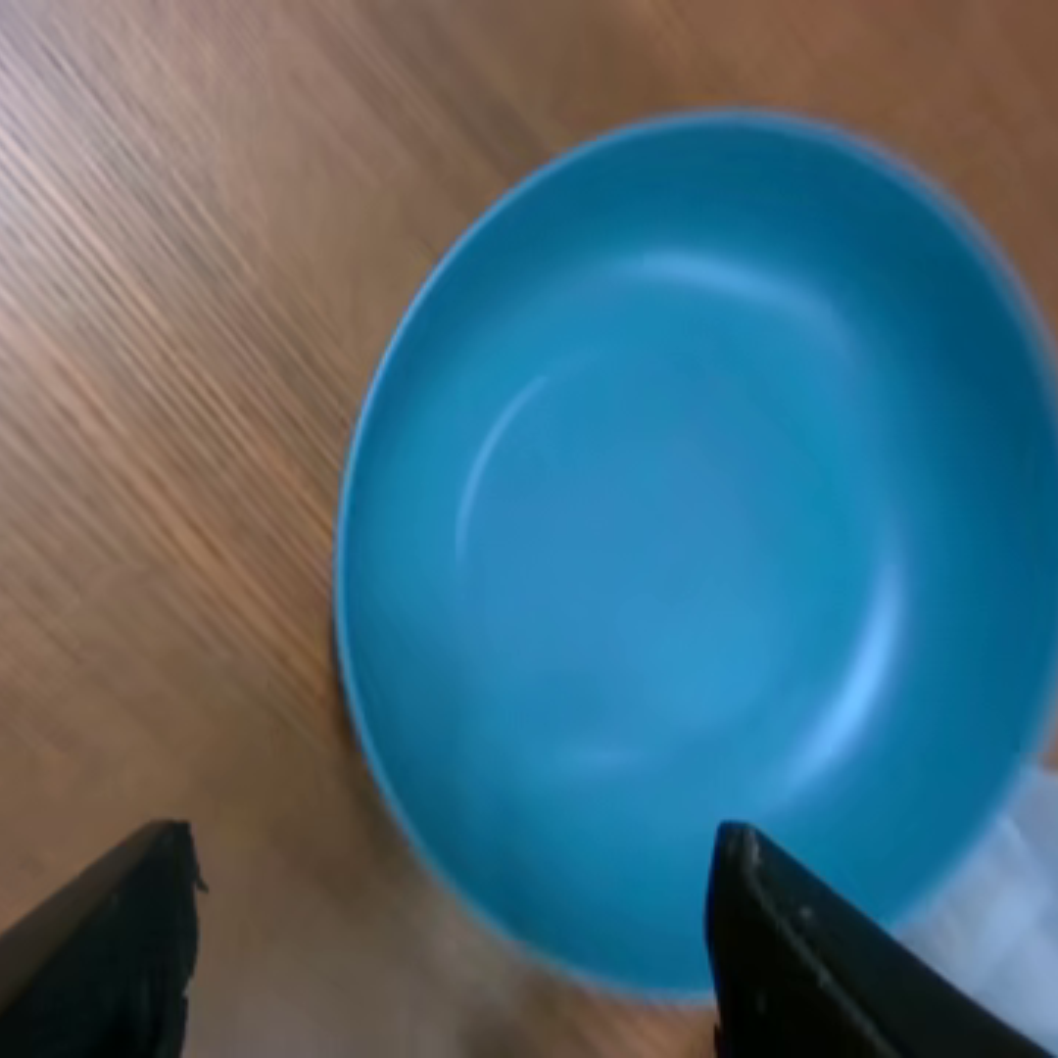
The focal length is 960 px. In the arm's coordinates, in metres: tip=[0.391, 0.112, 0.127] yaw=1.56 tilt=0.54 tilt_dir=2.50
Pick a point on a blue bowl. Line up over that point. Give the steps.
Blue bowl: pixel (712, 527)
Going straight down, the gripper lands at: (256, 657)
Error right in the image ≈ 0.124 m
Error up in the image ≈ 0.031 m
Image right, in the arm's axes = (cos(yaw), sin(yaw)) = (cos(1.56), sin(1.56)) = (0.011, 1.000)
Image up, in the arm's axes = (-sin(yaw), cos(yaw)) = (-1.000, 0.011)
Move = error right * image right + error up * image up = 0.124 * (0.011, 1.000) + 0.031 * (-1.000, 0.011) = (-0.030, 0.124) m
New position = tip + move = (0.391, 0.112) + (-0.030, 0.124) = (0.361, 0.236) m
Length of the move = sqrt((-0.030)^2 + 0.124^2) = 0.128 m
Lined up before moving (within 0.02 m)? 0.128 >= 0.02, so no
